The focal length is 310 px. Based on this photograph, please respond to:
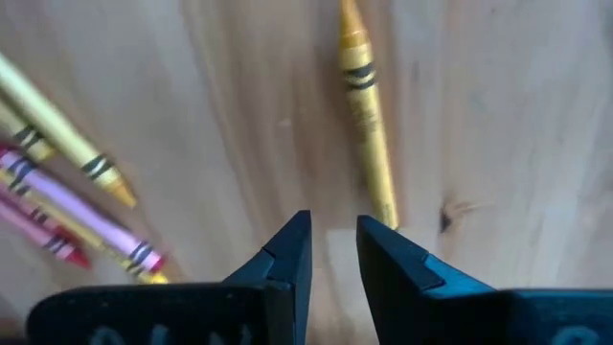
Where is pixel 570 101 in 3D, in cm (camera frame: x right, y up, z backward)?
(7.6, 2.1, -9.1)

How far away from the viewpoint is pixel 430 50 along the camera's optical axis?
9.0 centimetres

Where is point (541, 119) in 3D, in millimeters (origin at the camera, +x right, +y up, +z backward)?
(70, 16, -94)

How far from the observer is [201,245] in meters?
0.146

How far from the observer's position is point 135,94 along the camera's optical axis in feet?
0.367

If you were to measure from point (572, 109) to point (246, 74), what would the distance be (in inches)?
3.96

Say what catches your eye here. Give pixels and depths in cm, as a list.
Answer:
- yellow crayon (366,123): 10.2 cm

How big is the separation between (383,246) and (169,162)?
0.092 meters

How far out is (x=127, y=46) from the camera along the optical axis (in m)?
0.103

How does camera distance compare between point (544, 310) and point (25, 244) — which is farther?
point (25, 244)

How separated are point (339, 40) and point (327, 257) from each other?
0.292 feet

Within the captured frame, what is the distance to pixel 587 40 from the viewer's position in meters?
0.083

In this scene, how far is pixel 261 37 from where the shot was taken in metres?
0.095

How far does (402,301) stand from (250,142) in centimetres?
7.4

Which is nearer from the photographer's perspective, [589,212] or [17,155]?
[589,212]

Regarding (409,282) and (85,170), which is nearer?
(409,282)

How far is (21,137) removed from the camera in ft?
0.403

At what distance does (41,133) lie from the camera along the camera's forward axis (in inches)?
4.82
